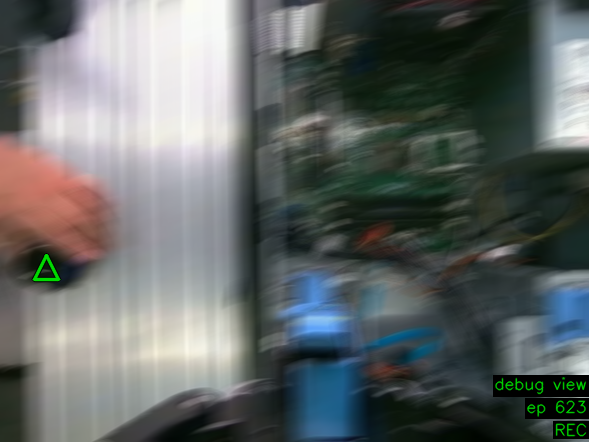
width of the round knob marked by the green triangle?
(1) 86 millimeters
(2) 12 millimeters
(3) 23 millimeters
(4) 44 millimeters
4
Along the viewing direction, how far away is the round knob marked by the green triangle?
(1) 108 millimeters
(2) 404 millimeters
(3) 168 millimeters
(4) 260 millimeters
2
